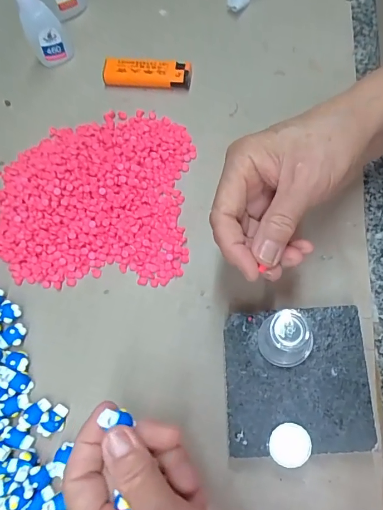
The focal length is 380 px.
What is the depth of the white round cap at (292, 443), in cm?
24.9
